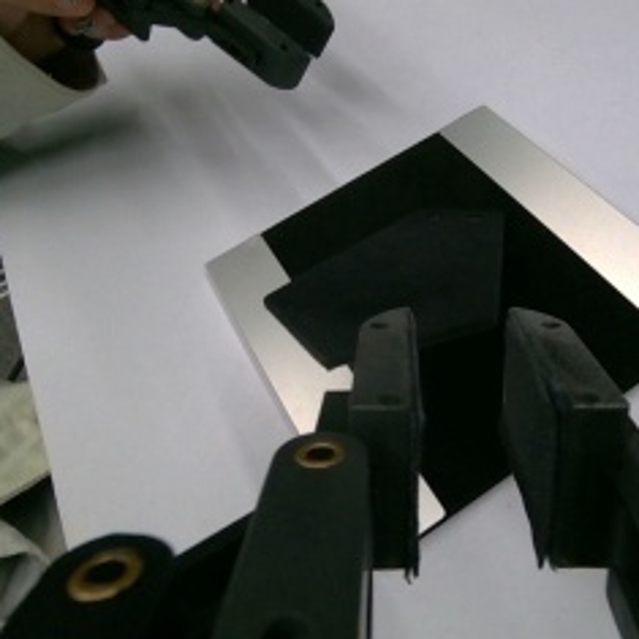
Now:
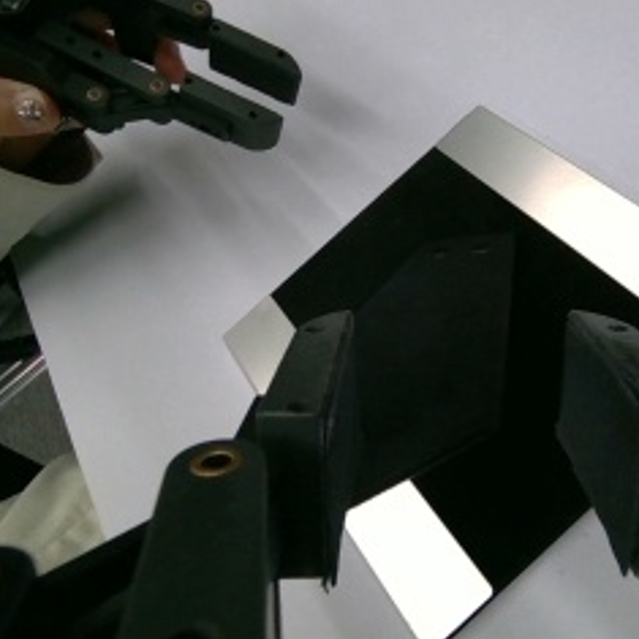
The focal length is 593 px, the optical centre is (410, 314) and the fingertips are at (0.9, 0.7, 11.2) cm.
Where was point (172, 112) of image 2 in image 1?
[207, 28]
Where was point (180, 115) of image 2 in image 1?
[214, 32]
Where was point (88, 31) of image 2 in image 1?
out of view
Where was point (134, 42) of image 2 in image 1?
out of view
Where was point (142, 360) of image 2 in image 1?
[114, 277]
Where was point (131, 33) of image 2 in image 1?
out of view
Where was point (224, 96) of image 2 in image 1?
[260, 24]
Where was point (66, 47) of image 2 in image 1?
out of view
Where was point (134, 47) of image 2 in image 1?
out of view
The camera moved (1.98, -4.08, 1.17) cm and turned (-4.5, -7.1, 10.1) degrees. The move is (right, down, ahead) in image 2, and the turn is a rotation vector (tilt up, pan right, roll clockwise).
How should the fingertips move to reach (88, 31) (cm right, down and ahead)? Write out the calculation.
In image 1: out of view, so can't triangulate
Depth by eye ~ 25.0 cm
Right of the camera ~ -13.7 cm
Down from the camera ~ -12.1 cm
From the fingertips = (right, down, depth) - fingertips = (-13.7, -12.1, 25.0) - (0.9, 0.7, 11.2) = (-14.6, -12.8, 13.8) cm
Between the fingers? no
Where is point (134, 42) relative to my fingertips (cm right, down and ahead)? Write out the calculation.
In image 1: out of view, so can't triangulate
Depth by eye ~ 26.6 cm
Right of the camera ~ -12.5 cm
Down from the camera ~ -12.3 cm
From the fingertips = (right, down, depth) - fingertips = (-12.5, -12.3, 26.6) - (0.9, 0.7, 11.2) = (-13.4, -13.0, 15.4) cm
Between the fingers? no
